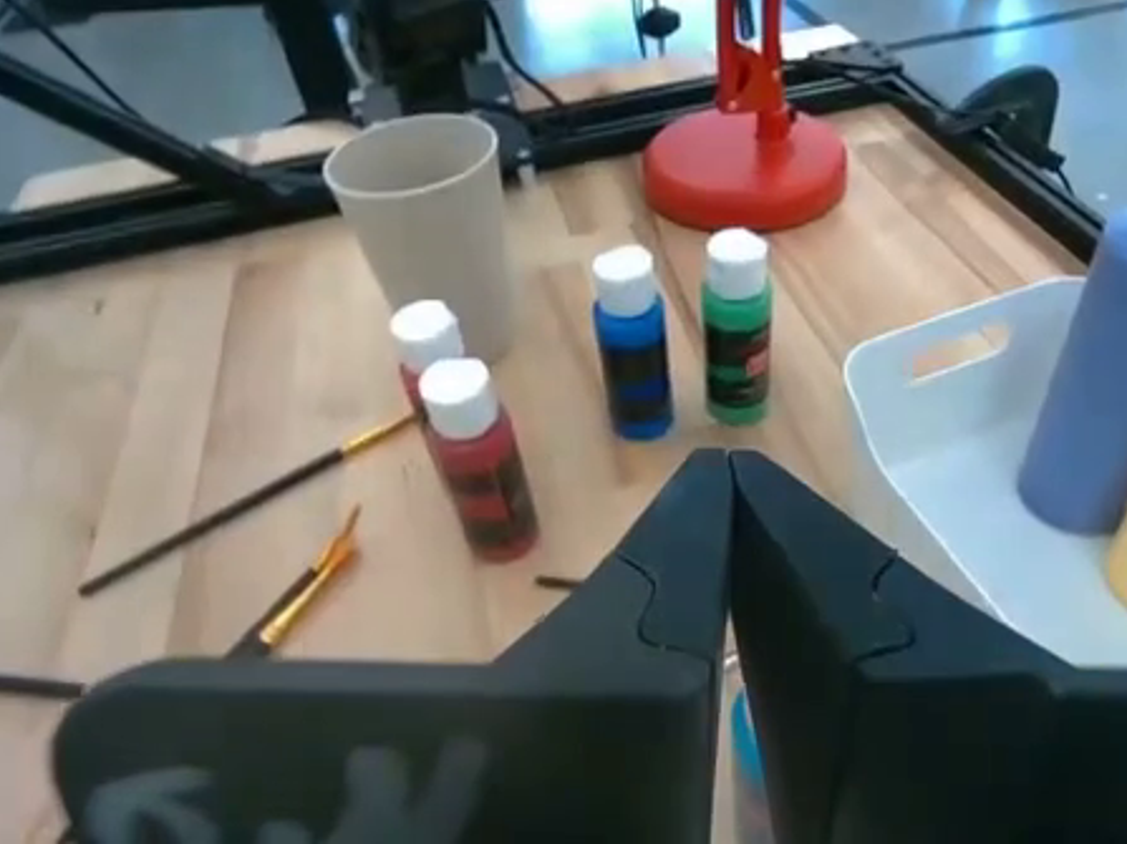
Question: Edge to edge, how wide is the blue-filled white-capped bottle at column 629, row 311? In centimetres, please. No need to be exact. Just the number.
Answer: 3

